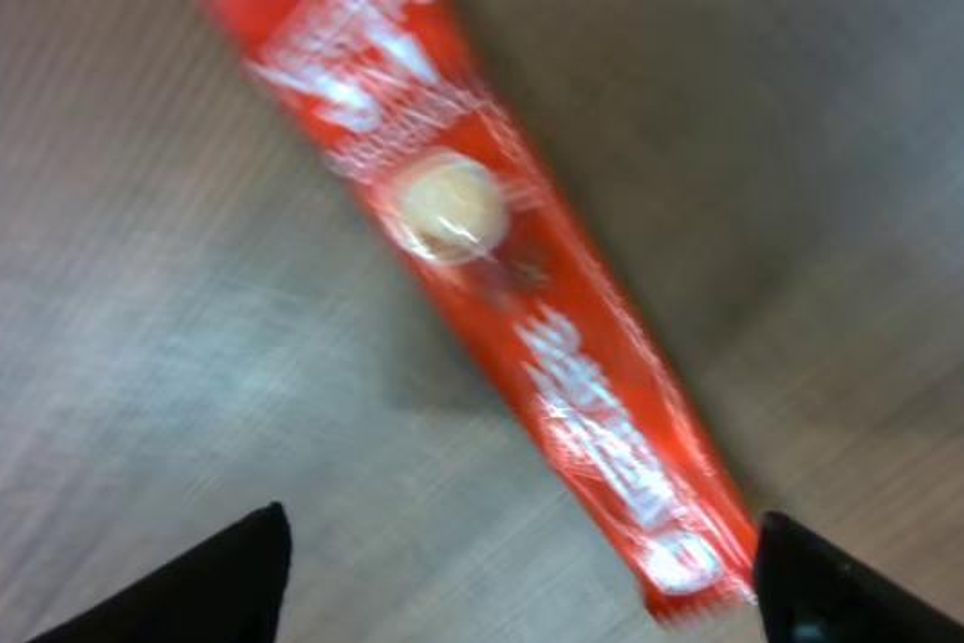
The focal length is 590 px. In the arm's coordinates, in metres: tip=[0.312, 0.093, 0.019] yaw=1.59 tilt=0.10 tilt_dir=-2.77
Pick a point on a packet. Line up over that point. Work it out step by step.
Packet: pixel (365, 62)
Where the gripper would land: (527, 436)
Error right in the picture ~ -0.027 m
Error up in the picture ~ 0.073 m
Picture right, in the arm's axes = (cos(yaw), sin(yaw)) = (cos(1.59), sin(1.59)) = (-0.019, 1.000)
Picture up, in the arm's axes = (-sin(yaw), cos(yaw)) = (-1.000, -0.019)
Move = error right * picture right + error up * picture up = -0.027 * (-0.019, 1.000) + 0.073 * (-1.000, -0.019) = (-0.072, -0.028) m
Target = tip + move = (0.312, 0.093) + (-0.072, -0.028) = (0.240, 0.065) m
Distance to move = sqrt((-0.072)**2 + (-0.028)**2) = 0.077 m
Lined up before the move (within 0.02 m)? 0.077 >= 0.02, so no
